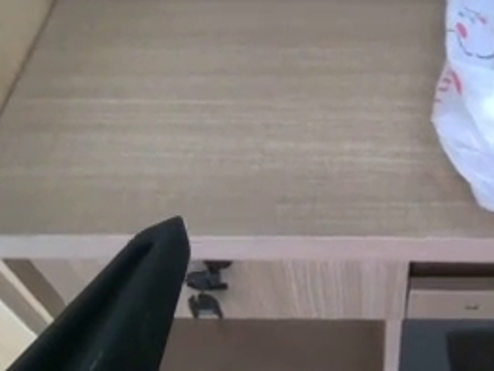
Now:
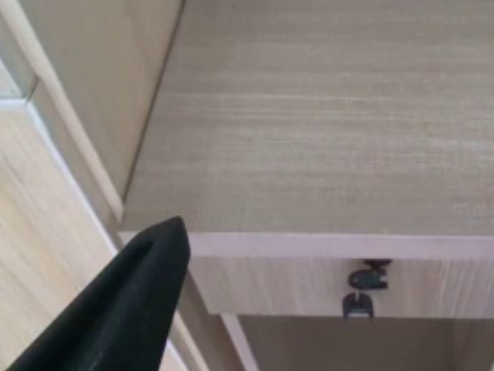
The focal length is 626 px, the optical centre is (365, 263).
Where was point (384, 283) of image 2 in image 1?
[224, 284]
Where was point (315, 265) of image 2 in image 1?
hidden
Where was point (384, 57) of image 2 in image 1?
[239, 60]
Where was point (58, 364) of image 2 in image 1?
on the gripper
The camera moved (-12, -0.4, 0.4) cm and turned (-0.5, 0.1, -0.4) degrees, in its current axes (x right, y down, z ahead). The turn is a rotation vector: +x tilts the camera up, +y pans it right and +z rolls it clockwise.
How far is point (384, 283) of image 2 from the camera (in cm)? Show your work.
Match in image 1: (224, 284)
Lens distortion: small
Corrected for the turn = (224, 284) rotated by (0.5, -0.1, 0.4) degrees = (223, 278)
Disparity in x = 223 - 384 = -161 px
Pixels from centre = 223 - 365 = -142 px
Depth = (focal length * move right - pixels from centre * move ahead) / disparity = (626 * (-12) - (-142) * 0.4) / (-161) = (-7512 - (-56.8)) / (-161) = -7455.2 / (-161) = 46.3 cm
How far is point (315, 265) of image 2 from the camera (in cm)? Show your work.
Match in image 1: hidden, so can't triangulate
Estimated depth ≈ 45.9 cm
